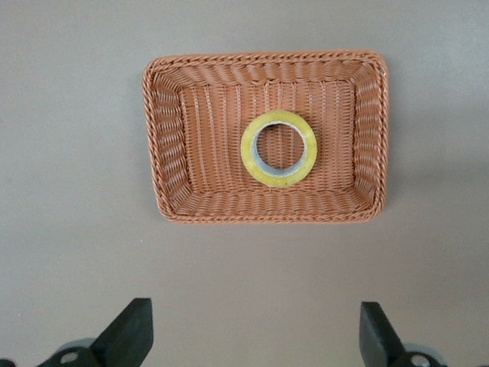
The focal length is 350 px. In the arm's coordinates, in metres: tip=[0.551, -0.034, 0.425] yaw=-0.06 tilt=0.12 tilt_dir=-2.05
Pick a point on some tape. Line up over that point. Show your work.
Tape: at (267, 174)
Going straight down, the gripper lands at: (284, 179)
Gap right in the image ≈ -0.025 m
Gap up in the image ≈ 0.009 m
Image right, in the arm's axes = (cos(yaw), sin(yaw)) = (cos(-0.06), sin(-0.06)) = (0.998, -0.060)
Image up, in the arm's axes = (-sin(yaw), cos(yaw)) = (0.060, 0.998)
Move = gap right · image right + gap up · image up = -0.025 · (0.998, -0.060) + 0.009 · (0.060, 0.998) = (-0.024, 0.010) m
Target = tip + move = (0.551, -0.034) + (-0.024, 0.010) = (0.527, -0.024) m
Distance to move = √((-0.024)² + 0.010²) = 0.026 m
Lined up to begin with (within 0.02 m)? 0.026 ≥ 0.02, so no
